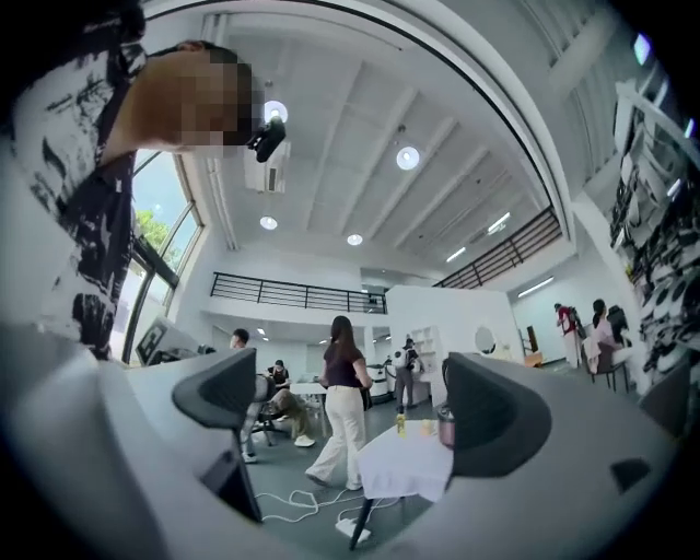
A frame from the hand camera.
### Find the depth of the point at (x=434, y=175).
474 centimetres

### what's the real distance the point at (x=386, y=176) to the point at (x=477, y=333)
516 centimetres

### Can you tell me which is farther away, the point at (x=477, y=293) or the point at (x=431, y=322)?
the point at (x=431, y=322)

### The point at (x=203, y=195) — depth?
305 centimetres

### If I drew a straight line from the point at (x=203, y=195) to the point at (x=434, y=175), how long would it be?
686 centimetres

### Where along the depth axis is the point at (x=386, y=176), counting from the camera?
491 centimetres

